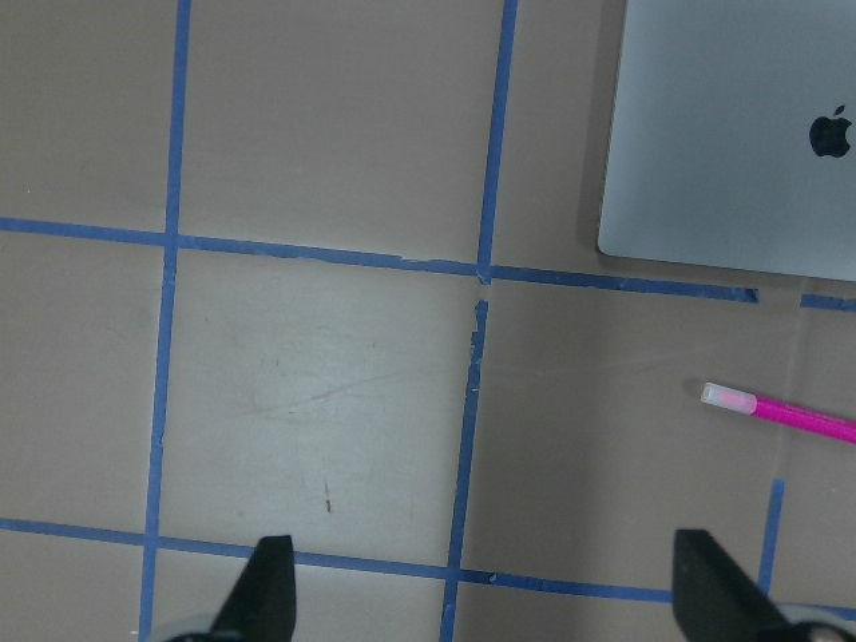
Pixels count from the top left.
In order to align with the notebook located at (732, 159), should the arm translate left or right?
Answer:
right
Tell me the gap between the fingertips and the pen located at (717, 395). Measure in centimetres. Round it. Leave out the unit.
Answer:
36
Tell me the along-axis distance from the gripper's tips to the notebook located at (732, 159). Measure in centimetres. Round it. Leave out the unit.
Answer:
30
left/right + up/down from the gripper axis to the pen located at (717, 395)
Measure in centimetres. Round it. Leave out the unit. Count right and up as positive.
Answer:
(20, -3)
